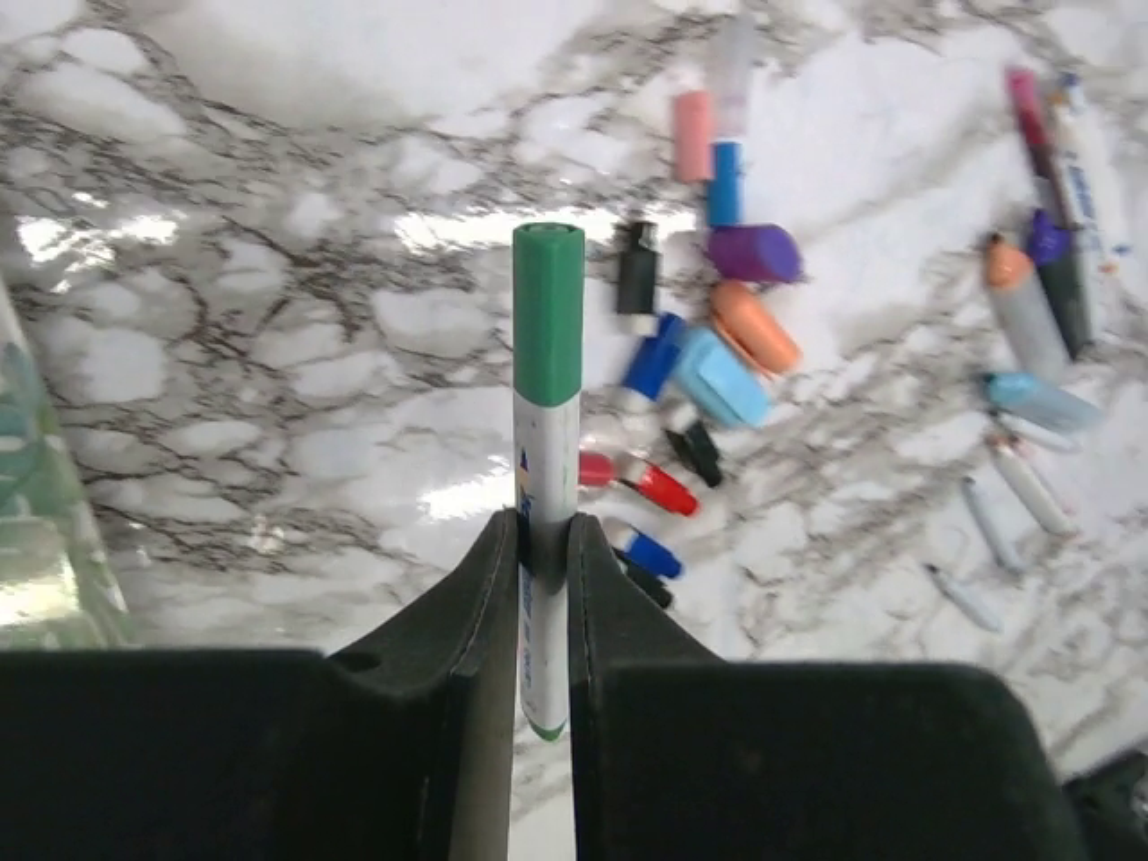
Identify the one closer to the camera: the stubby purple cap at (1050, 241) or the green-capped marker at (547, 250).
the green-capped marker
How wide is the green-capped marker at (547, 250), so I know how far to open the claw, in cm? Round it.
1 cm
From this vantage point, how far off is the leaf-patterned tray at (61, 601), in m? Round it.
0.20 m
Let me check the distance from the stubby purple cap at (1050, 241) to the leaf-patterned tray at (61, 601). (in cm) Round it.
44 cm
